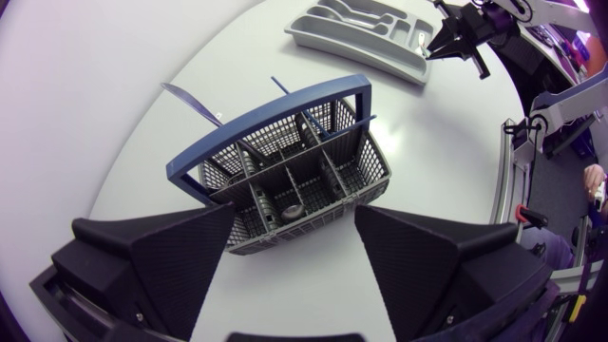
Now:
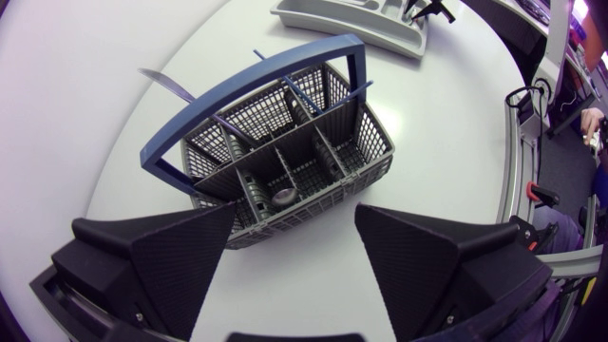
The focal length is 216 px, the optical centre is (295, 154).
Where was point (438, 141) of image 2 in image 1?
[434, 164]
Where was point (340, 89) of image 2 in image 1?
[346, 115]
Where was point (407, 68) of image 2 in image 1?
[409, 94]
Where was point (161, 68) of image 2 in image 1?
[174, 76]
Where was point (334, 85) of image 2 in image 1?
[341, 110]
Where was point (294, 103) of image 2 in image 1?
[303, 125]
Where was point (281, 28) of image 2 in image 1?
[293, 46]
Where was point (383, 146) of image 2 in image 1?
[381, 171]
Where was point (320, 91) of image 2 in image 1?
[327, 114]
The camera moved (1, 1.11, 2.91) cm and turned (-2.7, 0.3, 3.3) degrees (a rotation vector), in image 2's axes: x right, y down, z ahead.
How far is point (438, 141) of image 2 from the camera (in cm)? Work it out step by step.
Same point in image 1: (434, 164)
Lens distortion: too large to triangulate
Estimated depth ≈ 31.0 cm
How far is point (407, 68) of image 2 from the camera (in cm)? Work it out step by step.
Same point in image 1: (409, 94)
Lens distortion: too large to triangulate
Estimated depth ≈ 37.0 cm
